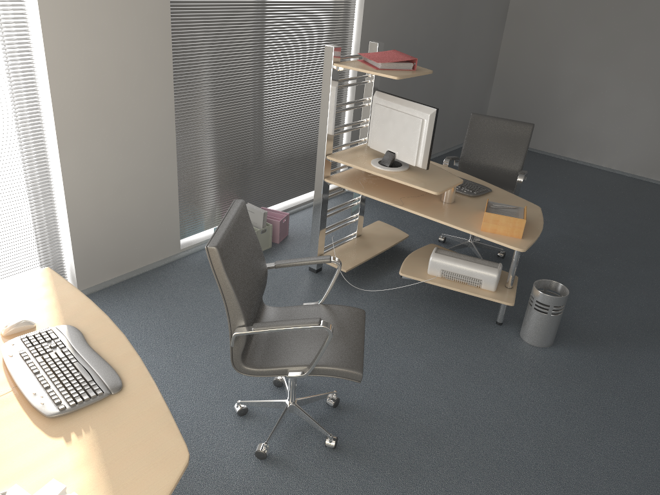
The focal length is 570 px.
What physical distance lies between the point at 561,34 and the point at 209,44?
481 centimetres

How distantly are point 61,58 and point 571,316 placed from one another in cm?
351

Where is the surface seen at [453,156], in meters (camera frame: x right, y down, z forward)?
(0.94, -0.69, 4.34)

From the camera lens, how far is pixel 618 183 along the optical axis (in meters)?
6.55

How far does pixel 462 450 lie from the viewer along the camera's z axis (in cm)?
273

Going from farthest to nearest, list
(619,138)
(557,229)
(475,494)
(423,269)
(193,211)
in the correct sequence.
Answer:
(619,138), (557,229), (193,211), (423,269), (475,494)

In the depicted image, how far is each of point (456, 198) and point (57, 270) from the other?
8.32 ft

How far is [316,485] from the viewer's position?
2.48 metres

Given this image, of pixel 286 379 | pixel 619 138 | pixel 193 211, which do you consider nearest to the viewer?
pixel 286 379

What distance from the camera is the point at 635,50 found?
21.0 feet

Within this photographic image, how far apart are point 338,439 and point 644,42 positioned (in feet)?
19.4

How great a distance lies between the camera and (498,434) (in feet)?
9.34

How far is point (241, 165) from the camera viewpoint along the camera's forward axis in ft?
14.7

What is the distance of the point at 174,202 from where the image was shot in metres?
3.99

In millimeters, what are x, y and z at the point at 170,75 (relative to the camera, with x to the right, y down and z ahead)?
(-1006, -1087, 3604)

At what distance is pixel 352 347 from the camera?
97.9 inches

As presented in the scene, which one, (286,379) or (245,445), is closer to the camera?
(245,445)

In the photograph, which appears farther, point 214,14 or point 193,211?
point 193,211

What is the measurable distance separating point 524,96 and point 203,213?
4.87 meters

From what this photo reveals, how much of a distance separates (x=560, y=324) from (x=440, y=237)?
1279 mm

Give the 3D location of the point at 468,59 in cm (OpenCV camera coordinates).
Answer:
(163, -221, 673)

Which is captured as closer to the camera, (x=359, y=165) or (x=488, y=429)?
(x=488, y=429)

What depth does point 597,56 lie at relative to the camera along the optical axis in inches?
262
